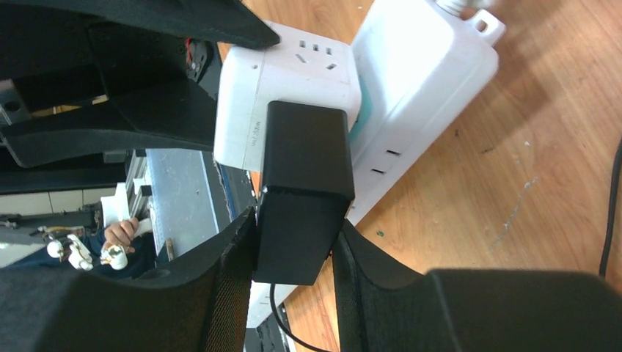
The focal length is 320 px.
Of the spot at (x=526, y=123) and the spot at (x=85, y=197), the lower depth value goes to the spot at (x=526, y=123).
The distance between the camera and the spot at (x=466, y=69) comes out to eleven centimetres.
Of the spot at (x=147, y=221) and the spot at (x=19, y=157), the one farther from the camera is the spot at (x=147, y=221).
